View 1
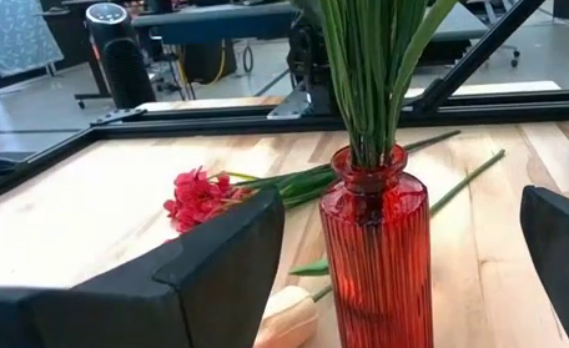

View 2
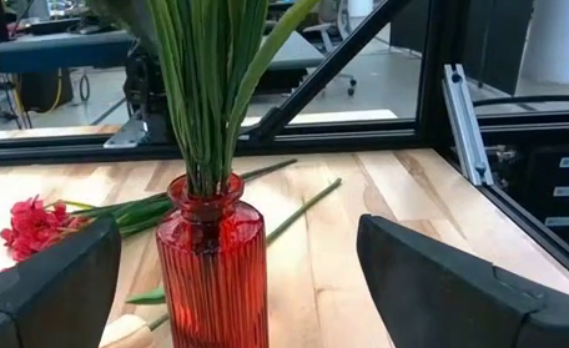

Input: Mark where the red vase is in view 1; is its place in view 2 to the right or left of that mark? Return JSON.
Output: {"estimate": "left"}
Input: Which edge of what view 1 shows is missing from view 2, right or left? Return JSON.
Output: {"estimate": "left"}
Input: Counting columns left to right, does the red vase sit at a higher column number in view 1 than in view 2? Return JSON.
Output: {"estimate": "yes"}
